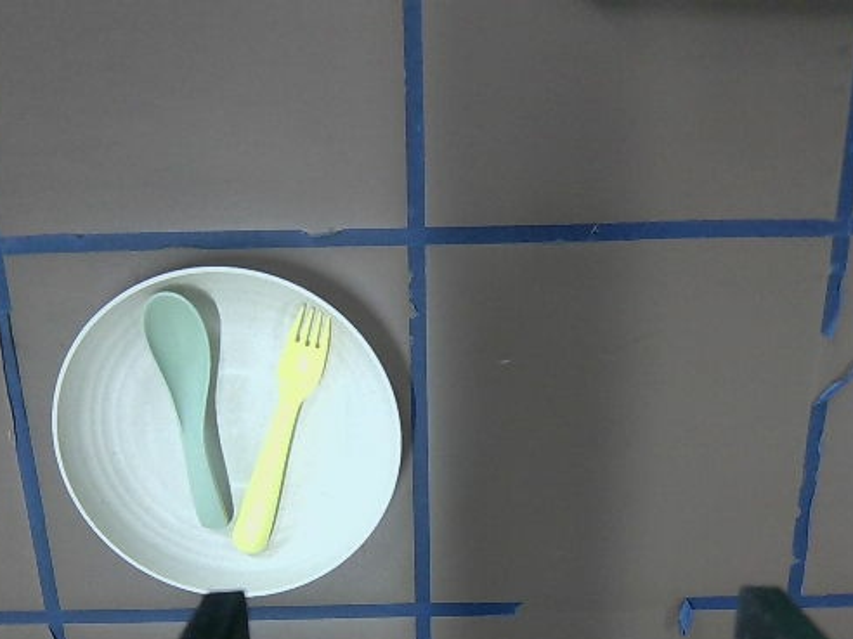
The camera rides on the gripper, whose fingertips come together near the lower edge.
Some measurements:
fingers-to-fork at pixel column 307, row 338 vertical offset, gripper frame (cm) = up 1.7
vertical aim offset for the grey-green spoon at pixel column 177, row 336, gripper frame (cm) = up 1.8
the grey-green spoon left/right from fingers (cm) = left 16.5
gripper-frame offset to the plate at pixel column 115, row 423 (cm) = left 20.7, down 3.5, forward 31.9
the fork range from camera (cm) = 46.4
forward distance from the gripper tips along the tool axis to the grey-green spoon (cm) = 31.4
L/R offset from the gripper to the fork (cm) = left 9.0
